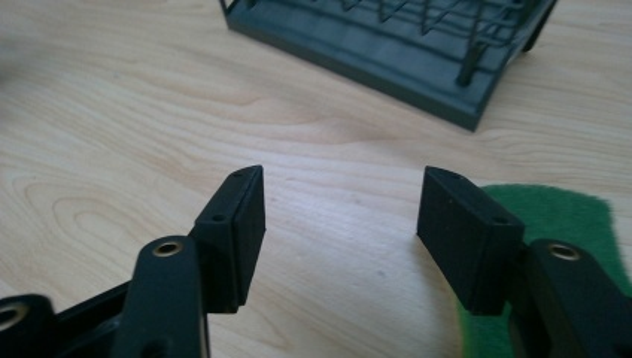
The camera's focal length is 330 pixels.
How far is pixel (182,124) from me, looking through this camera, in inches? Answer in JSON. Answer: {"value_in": 9.0}
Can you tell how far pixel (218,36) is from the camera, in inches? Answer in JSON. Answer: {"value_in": 11.3}
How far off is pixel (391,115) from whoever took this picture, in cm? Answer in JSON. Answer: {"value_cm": 21.1}
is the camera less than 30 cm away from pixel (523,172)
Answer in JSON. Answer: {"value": true}
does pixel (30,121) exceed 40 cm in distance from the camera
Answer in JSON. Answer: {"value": false}
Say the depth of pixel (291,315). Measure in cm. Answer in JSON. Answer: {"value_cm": 14.9}
